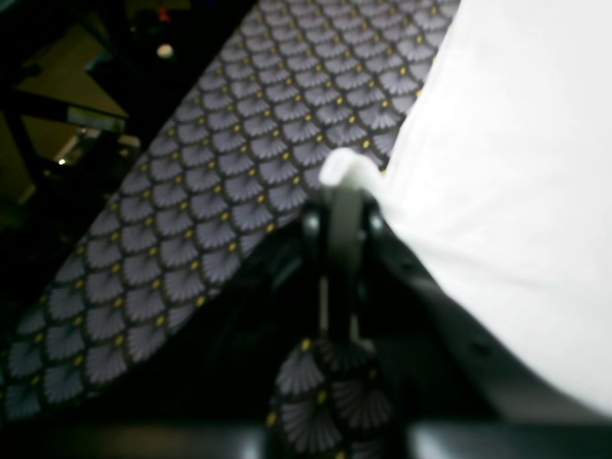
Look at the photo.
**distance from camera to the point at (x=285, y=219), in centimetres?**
23.9 cm.

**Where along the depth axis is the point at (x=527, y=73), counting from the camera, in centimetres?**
24.7 cm.

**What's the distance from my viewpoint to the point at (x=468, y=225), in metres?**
0.199 m.

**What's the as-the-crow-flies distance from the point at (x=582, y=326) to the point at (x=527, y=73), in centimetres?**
18.6 cm.

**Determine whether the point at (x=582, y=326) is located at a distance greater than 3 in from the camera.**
Yep.

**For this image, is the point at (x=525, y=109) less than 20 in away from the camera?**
Yep.

